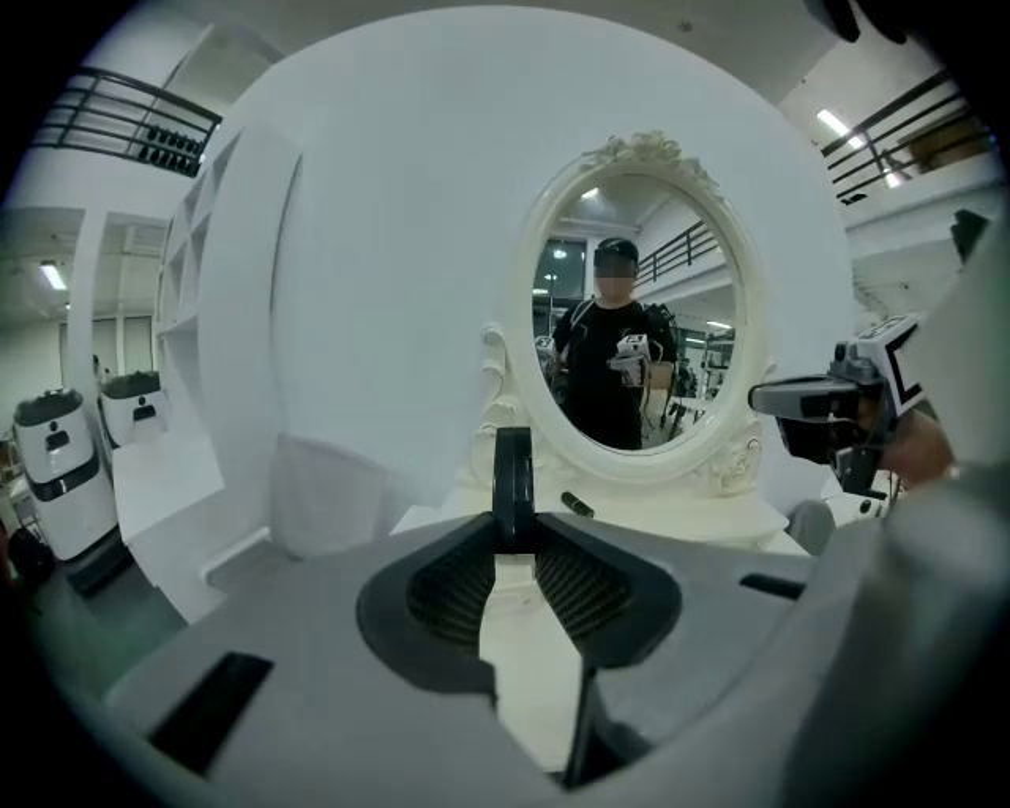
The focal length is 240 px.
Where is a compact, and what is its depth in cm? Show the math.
Position in the image: (512, 472)
Edge pixels: (514, 426), (514, 553)
Span in pixels = 553 - 426 = 127 px
Physical span ~ 6.4 cm
Depth = focal length * physical span / span in pixels = 240 * 6.4 / 127 = 12.1 cm
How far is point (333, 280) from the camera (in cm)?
50.0
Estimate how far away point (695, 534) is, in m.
0.335
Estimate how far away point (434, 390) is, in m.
0.485
